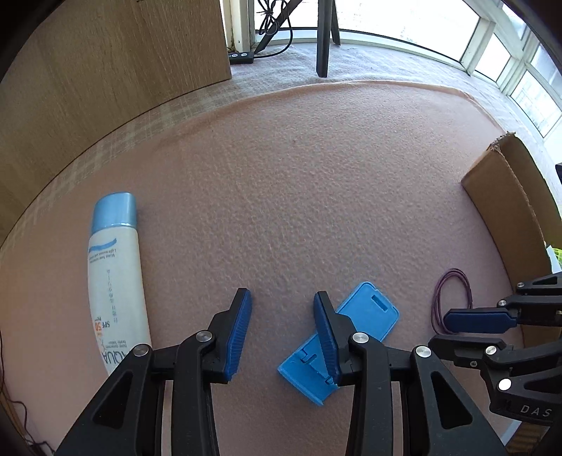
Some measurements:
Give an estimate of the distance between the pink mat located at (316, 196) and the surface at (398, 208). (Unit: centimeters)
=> 6.7 centimeters
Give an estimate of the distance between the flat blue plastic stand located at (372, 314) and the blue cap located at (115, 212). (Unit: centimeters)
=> 18.1 centimeters
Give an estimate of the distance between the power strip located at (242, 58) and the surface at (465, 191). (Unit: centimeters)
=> 33.2 centimeters
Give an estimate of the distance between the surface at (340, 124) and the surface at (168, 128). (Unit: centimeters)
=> 17.2 centimeters
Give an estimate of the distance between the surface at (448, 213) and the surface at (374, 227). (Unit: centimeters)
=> 8.5 centimeters
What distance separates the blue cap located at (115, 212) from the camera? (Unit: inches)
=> 4.5 inches
